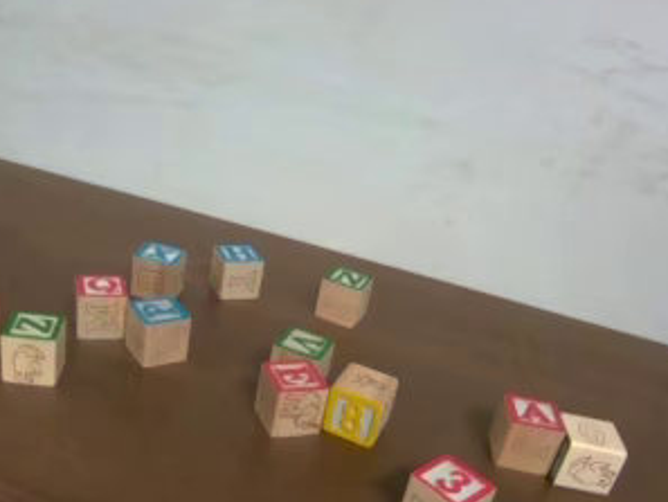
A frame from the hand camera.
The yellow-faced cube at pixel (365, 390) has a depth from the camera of 40.2 cm.
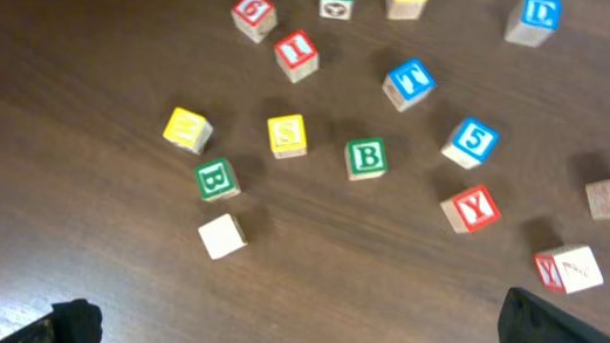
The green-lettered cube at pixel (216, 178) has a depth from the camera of 33.5 cm.
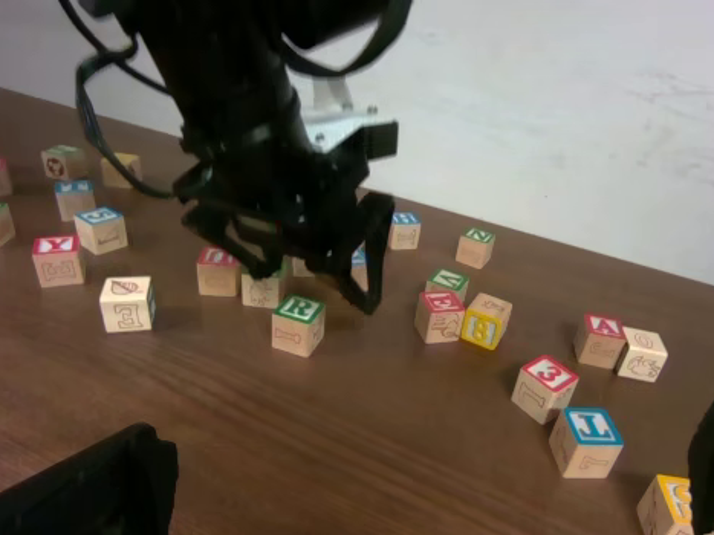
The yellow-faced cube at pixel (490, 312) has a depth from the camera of 40.0 cm.
